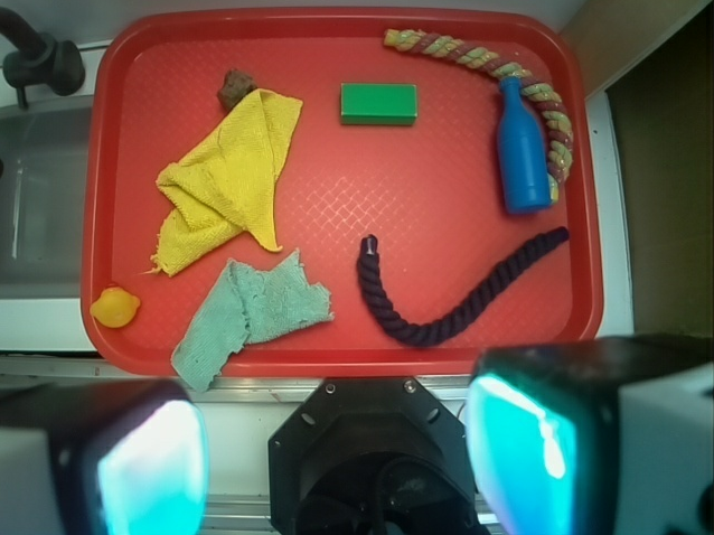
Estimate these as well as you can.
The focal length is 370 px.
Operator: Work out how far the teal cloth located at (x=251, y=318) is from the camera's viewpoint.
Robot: Looks like 28.2 centimeters.
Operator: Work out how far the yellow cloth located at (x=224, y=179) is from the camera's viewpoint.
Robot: Looks like 28.9 centimeters.
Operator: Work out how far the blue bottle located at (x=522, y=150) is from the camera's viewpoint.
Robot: Looks like 28.9 centimeters.
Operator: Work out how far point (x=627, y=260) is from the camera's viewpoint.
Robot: Looks like 31.9 centimeters.
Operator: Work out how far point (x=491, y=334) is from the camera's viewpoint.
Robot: Looks like 30.1 centimeters.
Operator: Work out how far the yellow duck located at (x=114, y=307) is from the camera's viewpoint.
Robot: Looks like 26.9 centimeters.
